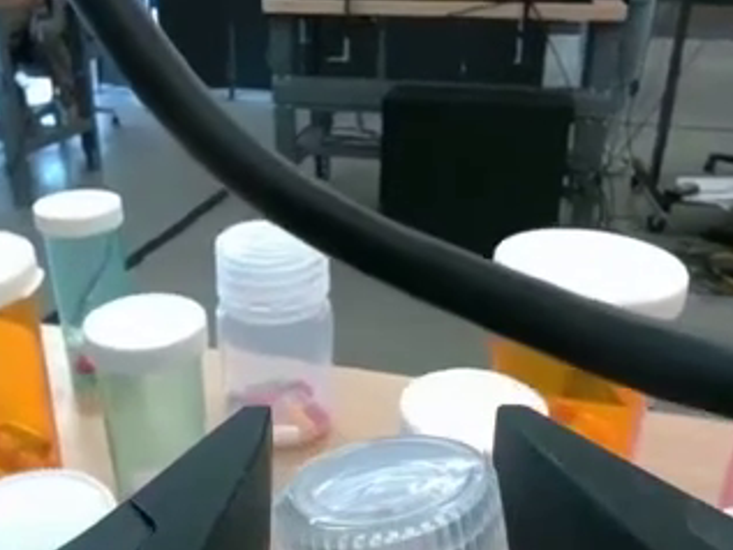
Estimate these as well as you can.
farther object (the surface at (8, 396) | the surface at (683, 477)) ... the surface at (683, 477)
farthest of the surface at (431, 202) and the surface at (8, 451) ... the surface at (431, 202)
the surface at (378, 82) distance to camera ... 9.2 feet
spatial distance the surface at (8, 451) to the surface at (683, 477) ... 0.6 feet
the surface at (491, 167) depth from viewpoint ... 8.3 feet
